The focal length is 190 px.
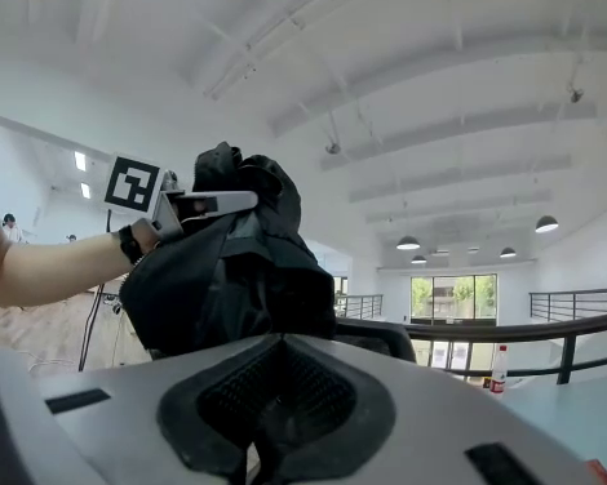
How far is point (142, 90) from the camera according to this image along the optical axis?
4.423ft

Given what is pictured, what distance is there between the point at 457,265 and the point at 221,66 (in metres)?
7.268

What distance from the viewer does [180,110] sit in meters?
1.744

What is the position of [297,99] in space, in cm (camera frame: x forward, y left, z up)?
(182.6, 4.0, 154.9)

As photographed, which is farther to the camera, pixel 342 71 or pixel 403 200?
pixel 403 200

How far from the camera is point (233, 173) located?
0.233m

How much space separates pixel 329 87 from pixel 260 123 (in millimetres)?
1215

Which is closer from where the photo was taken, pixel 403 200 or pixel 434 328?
pixel 434 328

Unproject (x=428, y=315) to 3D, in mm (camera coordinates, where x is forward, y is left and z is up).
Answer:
(6195, -4429, -2595)

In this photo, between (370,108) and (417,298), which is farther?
(417,298)

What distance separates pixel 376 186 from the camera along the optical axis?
4647 millimetres

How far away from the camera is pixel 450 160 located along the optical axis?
129.79 inches

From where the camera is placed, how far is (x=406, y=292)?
6.556m

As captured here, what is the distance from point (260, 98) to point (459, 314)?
8054 mm

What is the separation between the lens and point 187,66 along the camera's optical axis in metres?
1.536

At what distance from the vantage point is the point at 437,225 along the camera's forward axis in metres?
5.662

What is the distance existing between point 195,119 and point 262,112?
3.421 ft

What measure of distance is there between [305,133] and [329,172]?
49.85 inches

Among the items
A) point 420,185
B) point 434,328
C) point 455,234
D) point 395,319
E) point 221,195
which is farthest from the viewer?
point 395,319

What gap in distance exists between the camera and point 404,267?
644.0 cm

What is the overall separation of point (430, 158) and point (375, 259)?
445.4 cm

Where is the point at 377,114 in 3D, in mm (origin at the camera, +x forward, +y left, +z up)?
(2570, -1165, 1938)

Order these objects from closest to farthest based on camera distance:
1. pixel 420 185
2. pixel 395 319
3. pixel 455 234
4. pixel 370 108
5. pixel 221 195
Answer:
pixel 221 195 → pixel 370 108 → pixel 420 185 → pixel 455 234 → pixel 395 319
